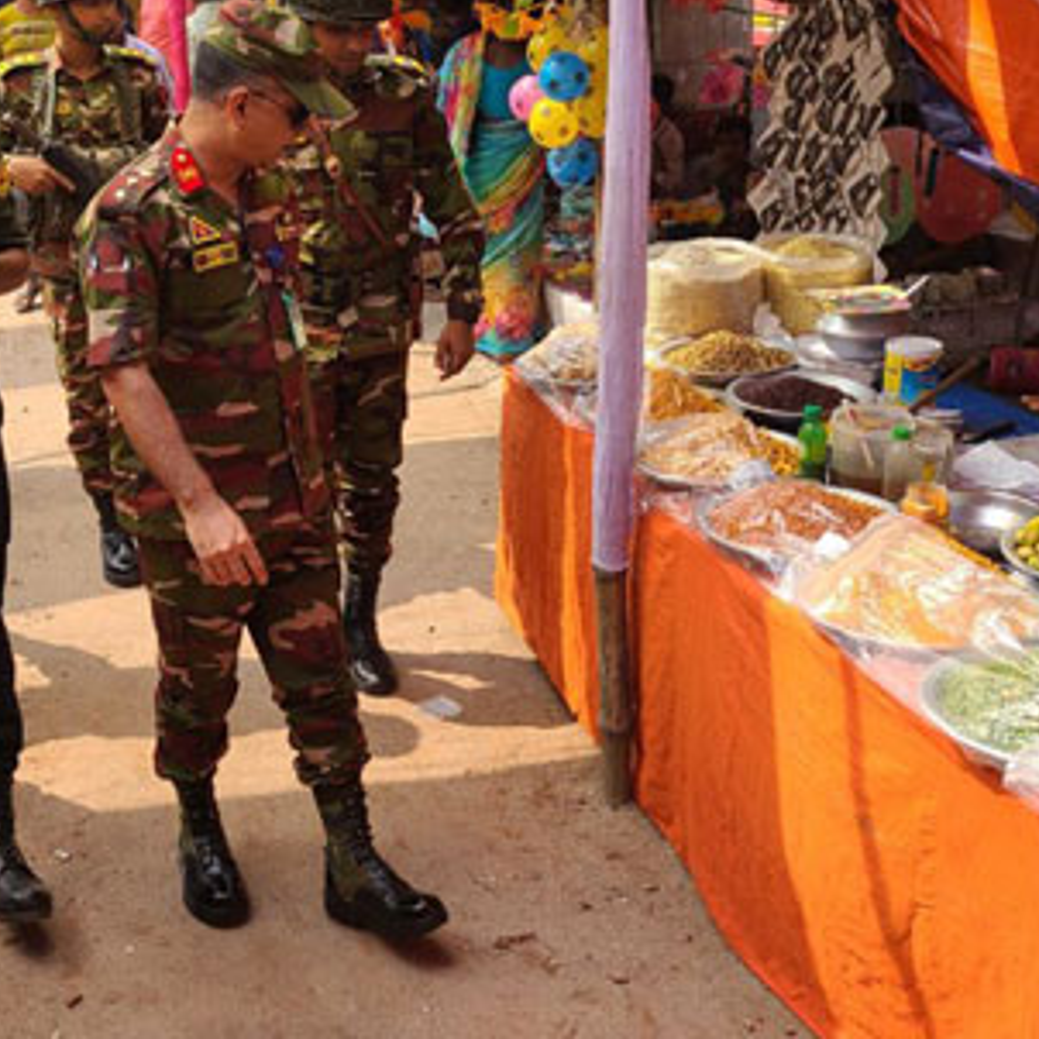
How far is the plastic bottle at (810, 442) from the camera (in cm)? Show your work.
Endpoints: (812, 403), (812, 479)
Real span ≈ 18.7 cm
Span in the image = 479 - 403 = 76 px
Focal length ≈ 1360 px
Depth = focal length × real span / span in the image = 1360 × 18.7 / 76 = 334.6 cm
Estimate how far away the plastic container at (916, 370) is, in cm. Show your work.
Endpoints: (908, 335), (908, 405)
Real span ≈ 19.5 cm
Span in the image = 405 - 335 = 70 px
Depth = focal length × real span / span in the image = 1360 × 19.5 / 70 = 378.9 cm
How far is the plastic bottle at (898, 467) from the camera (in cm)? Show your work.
Endpoints: (902, 423), (899, 502)
Real span ≈ 19.0 cm
Span in the image = √((902 - 899)² + (502 - 423)²) = 79 px
Depth = focal length × real span / span in the image = 1360 × 19.0 / 79 = 327.1 cm
